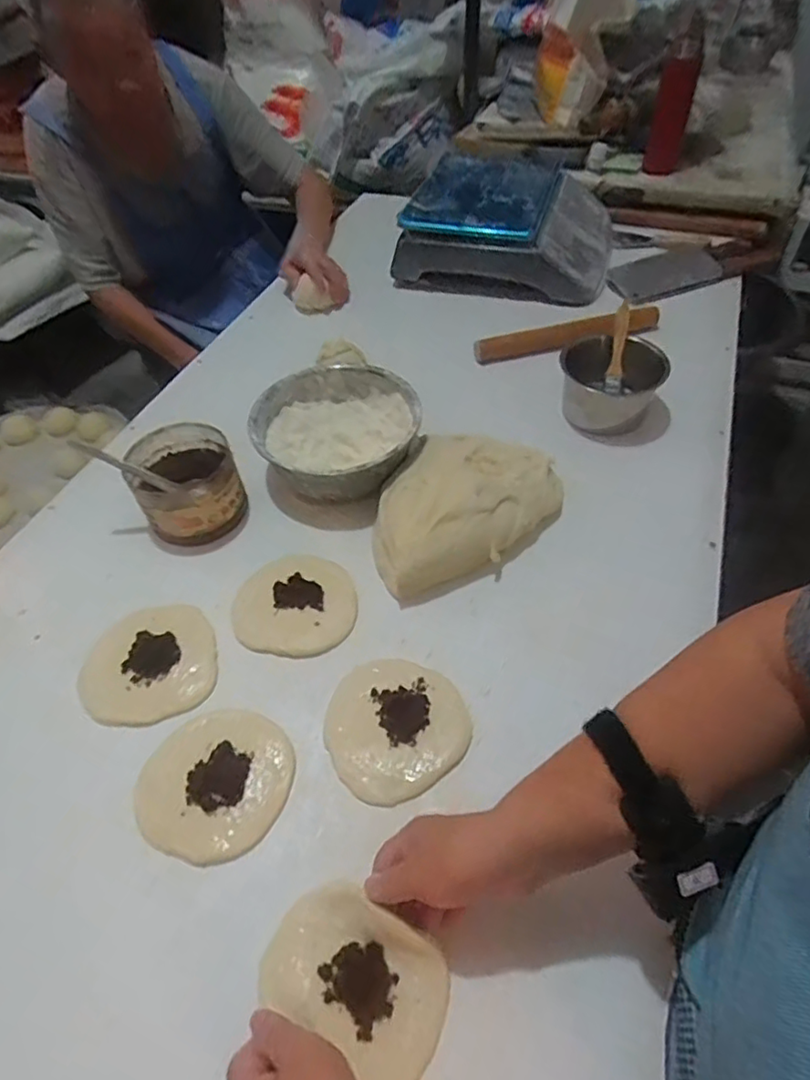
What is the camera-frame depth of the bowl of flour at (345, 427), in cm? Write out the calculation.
Edges: (247, 430), (420, 430)
Physical size across the line of sight ≈ 21.7 cm
Apparent size = 420 - 247 = 173 px
Focal length ≈ 600 px
Distance from the camera = focal length * physical size / apparent size = 600 * 21.7 / 173 = 75.3 cm
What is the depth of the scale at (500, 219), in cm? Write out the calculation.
Edges: (397, 216), (612, 241)
Physical size across the line of sight ≈ 39.2 cm
Apparent size = sqrt((612 - 397)^2 + (241 - 216)^2) = 216 px
Distance from the camera = focal length * physical size / apparent size = 600 * 39.2 / 216 = 108.9 cm
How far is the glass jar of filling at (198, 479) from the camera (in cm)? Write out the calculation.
Edges: (159, 427), (216, 541)
Physical size across the line of sight ≈ 15.1 cm
Apparent size = sqrt((216 - 159)^2 + (541 - 427)^2) = 127 px
Distance from the camera = focal length * physical size / apparent size = 600 * 15.1 / 127 = 71.3 cm
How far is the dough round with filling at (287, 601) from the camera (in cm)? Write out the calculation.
Edges: (232, 607), (358, 607)
Physical size across the line of sight ≈ 13.4 cm
Apparent size = 358 - 232 = 126 px
Distance from the camera = focal length * physical size / apparent size = 600 * 13.4 / 126 = 63.8 cm
